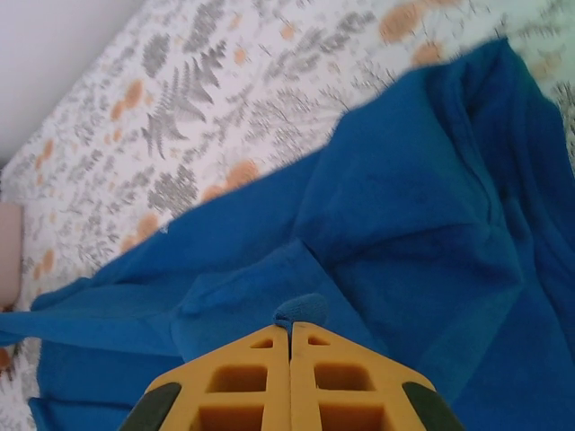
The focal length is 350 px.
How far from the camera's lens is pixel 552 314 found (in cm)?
17.0

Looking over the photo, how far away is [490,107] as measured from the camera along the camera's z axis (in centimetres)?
19.1

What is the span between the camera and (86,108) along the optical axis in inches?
21.37

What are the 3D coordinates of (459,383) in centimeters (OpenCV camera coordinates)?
(8.4, 8.3, 17.2)

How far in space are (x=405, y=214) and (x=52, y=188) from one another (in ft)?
1.960

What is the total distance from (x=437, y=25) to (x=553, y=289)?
17.8 centimetres

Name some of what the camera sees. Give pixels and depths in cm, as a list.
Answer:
- shirt [404, 233]: 18.4 cm

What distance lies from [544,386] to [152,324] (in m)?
0.247

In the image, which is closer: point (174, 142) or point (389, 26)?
point (389, 26)

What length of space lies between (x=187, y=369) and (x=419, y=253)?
149 millimetres

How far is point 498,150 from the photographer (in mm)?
191

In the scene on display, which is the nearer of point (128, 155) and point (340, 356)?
point (340, 356)

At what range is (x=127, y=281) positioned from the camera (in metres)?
0.367

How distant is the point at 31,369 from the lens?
1.699 feet

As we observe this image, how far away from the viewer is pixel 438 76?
0.653 ft

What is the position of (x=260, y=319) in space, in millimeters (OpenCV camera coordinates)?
(-16, 61, 205)

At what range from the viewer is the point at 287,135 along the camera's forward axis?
29.8 cm

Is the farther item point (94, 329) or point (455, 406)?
point (94, 329)
